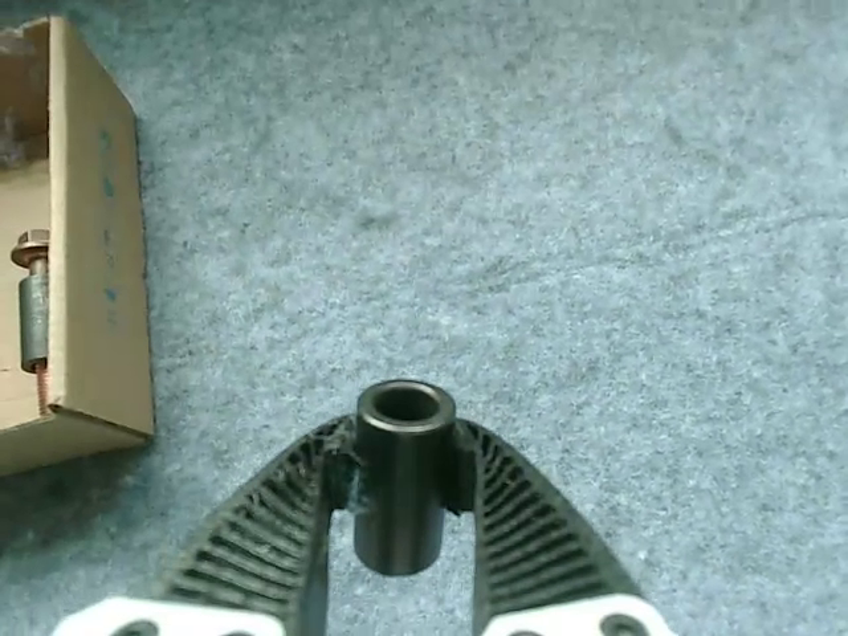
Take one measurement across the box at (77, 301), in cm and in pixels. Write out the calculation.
Physical size: about 15.7 cm
Edges: (77, 32), (77, 456)
Apparent size = 456 - 32 = 424 px
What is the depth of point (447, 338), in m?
0.220
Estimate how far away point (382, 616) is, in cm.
19.1
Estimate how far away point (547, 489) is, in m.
0.101
